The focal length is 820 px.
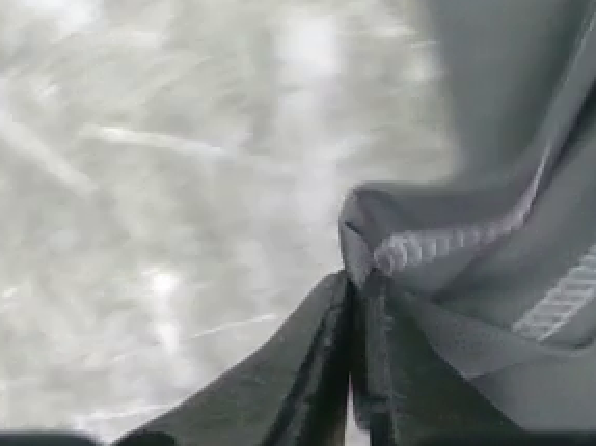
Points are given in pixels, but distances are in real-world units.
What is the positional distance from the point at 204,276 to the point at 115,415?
0.154 feet

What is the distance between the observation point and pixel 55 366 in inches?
8.42

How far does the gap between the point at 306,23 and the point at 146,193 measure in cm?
5.5

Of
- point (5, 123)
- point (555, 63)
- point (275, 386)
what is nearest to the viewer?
point (275, 386)

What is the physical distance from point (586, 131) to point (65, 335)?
13.5 cm

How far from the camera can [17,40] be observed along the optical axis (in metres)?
0.19

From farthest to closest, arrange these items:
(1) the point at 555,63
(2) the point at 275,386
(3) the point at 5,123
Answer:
(3) the point at 5,123 > (1) the point at 555,63 > (2) the point at 275,386

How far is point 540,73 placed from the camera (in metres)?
0.17

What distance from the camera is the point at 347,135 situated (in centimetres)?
18.3

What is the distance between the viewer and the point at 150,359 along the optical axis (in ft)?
0.69

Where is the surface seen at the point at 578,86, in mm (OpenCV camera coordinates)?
(60, -29, 169)

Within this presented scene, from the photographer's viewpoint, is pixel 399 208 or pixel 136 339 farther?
pixel 136 339

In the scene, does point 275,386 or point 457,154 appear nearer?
point 275,386

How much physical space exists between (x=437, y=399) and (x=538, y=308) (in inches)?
4.17

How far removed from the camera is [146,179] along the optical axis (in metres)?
0.19

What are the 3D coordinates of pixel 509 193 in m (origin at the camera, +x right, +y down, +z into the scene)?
(0.048, -0.007, 0.180)

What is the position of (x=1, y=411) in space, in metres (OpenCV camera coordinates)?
(-0.076, 0.049, 0.221)

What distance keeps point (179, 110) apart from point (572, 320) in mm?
102

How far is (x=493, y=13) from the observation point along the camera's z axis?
0.550 feet

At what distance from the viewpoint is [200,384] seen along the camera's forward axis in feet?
0.69

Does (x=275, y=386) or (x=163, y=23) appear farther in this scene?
(x=163, y=23)

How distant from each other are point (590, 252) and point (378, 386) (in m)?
0.10

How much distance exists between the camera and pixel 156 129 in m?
0.19
